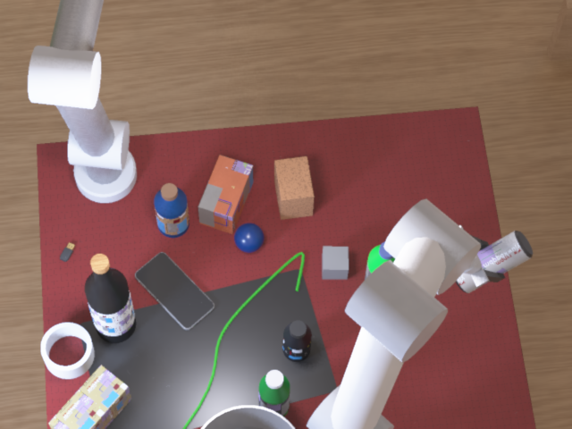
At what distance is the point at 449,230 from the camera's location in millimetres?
2210

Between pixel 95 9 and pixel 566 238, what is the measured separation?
1.68 meters

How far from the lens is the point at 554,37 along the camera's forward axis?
379.0 cm

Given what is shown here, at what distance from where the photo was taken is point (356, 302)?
2087 mm

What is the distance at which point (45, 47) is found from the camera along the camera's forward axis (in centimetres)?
231.8

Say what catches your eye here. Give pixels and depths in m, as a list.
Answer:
- ball [248,238]: 2.747 m

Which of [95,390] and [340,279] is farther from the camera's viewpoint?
[340,279]

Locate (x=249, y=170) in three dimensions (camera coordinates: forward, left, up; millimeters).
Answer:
(2779, 69, 84)

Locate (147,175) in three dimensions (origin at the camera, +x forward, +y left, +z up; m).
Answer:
(2.858, 0.270, 0.076)

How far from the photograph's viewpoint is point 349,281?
2.77 metres

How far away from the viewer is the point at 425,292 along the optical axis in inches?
82.53

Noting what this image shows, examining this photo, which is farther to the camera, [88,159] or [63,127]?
[63,127]

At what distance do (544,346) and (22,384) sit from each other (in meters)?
1.26

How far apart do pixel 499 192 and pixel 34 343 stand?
1.22 metres

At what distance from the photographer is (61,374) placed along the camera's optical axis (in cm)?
266.0

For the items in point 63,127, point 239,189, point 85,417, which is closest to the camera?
point 85,417

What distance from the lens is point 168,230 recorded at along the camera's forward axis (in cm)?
277.1

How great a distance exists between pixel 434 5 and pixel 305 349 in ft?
5.12
